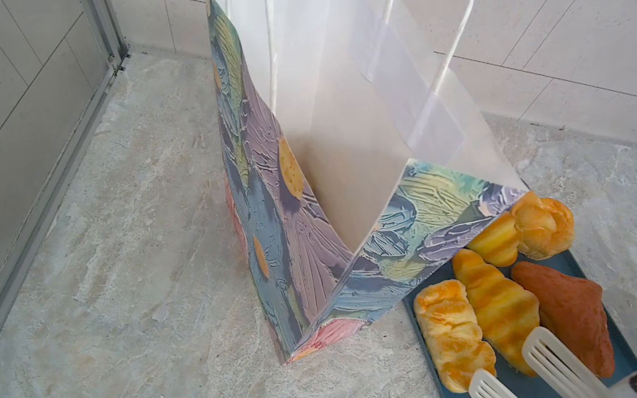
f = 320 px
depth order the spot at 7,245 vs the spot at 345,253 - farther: spot at 7,245
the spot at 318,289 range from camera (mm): 171
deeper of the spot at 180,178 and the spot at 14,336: spot at 180,178
